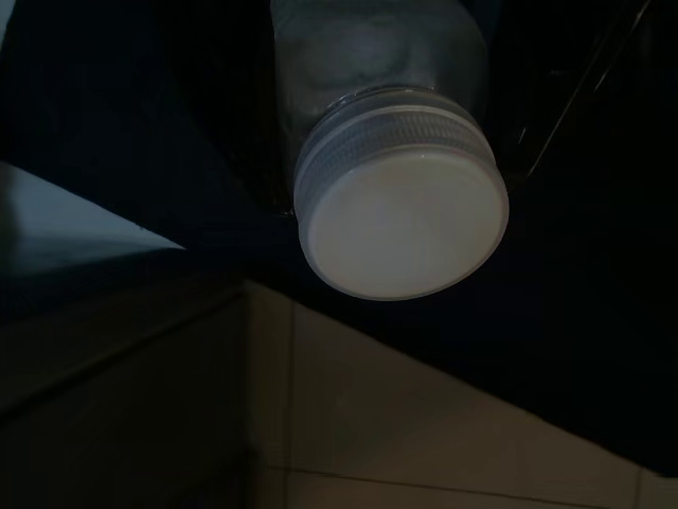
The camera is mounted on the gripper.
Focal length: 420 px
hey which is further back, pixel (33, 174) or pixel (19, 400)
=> Pixel (33, 174)
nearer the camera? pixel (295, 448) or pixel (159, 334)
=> Pixel (159, 334)
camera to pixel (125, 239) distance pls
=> 714 mm
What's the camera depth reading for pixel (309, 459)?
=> 781 mm
